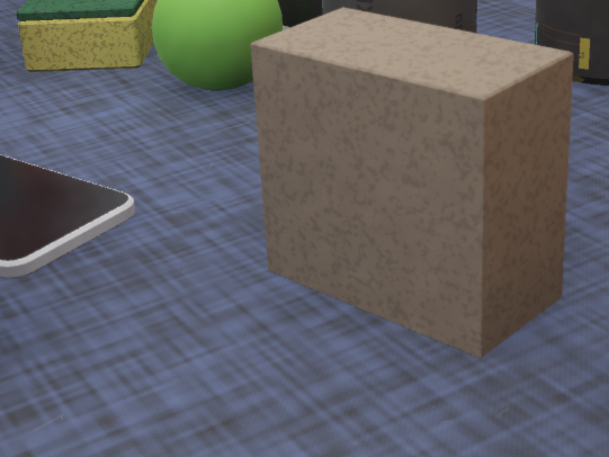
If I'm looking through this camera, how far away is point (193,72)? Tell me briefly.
Roughly 62.4 centimetres.

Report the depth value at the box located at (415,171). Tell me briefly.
About 38.6 centimetres from the camera.

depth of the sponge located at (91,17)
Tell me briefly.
It's about 68.0 centimetres away.

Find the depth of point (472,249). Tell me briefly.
38.2 centimetres, roughly.

